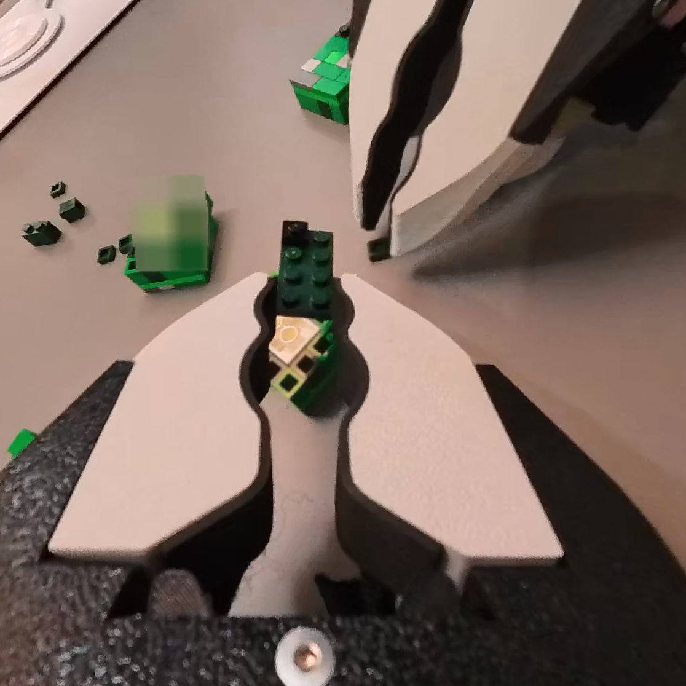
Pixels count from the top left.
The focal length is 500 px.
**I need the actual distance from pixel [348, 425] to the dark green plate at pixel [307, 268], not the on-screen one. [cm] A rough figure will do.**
7 cm

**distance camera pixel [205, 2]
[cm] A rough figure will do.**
32 cm

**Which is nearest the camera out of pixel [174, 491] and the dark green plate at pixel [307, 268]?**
pixel [174, 491]

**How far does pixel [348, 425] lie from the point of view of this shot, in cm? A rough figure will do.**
8 cm

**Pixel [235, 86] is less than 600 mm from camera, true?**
yes

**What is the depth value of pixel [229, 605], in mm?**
147 mm

